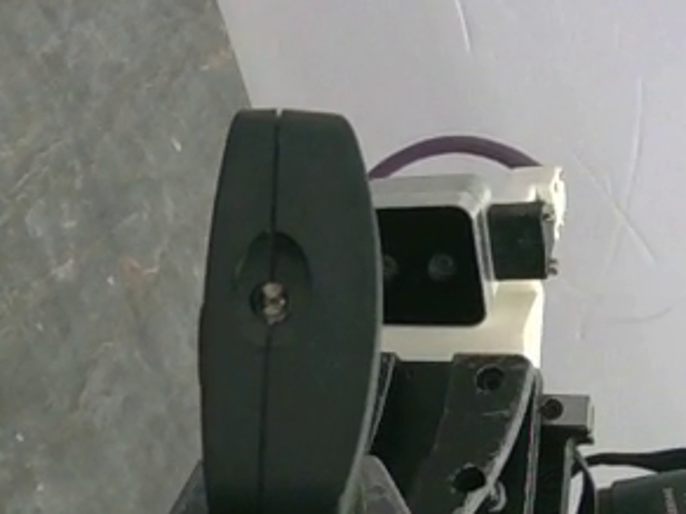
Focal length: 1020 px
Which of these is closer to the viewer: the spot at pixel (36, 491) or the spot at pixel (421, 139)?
spot at pixel (36, 491)
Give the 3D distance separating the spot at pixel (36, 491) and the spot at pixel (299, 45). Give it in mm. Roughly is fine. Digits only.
468
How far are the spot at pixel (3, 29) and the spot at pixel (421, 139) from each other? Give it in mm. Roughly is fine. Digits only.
368
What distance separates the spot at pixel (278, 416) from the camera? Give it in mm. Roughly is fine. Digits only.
89
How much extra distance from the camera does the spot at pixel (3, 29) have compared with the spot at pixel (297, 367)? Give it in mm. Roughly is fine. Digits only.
414
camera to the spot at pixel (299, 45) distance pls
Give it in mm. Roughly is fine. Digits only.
803
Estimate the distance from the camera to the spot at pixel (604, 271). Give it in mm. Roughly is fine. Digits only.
774
